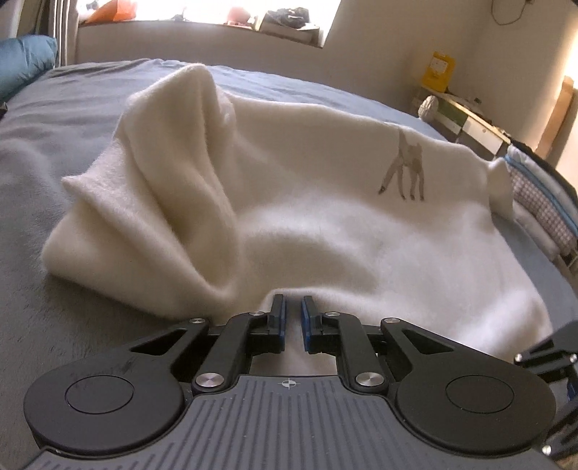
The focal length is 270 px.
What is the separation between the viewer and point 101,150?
258mm

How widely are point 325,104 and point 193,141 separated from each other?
601 millimetres

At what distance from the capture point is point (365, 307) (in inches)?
6.88

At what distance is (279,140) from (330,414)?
233 millimetres

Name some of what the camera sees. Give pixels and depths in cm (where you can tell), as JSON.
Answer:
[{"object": "grey-blue bedcover", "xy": [54, 162]}, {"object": "cream knitted sweater", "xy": [324, 235]}, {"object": "small deer motif", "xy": [415, 164], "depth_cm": 30.2}]

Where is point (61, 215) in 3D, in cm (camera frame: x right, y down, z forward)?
(-19.6, -2.3, 17.3)

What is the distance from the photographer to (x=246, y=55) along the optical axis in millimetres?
1203

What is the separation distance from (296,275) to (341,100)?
0.742 m

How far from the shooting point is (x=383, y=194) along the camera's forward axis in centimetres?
27.8

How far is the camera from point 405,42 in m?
1.270

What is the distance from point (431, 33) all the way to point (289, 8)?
3.152 feet

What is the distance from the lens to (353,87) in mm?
1460

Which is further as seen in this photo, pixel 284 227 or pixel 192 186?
pixel 284 227

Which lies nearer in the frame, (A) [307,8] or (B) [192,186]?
(B) [192,186]

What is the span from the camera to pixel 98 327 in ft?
0.426

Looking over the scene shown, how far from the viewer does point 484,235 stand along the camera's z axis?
1.075ft

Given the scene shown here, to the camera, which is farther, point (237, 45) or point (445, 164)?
point (237, 45)

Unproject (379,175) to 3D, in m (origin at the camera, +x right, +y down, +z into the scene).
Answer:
(0.098, -0.073, 0.279)
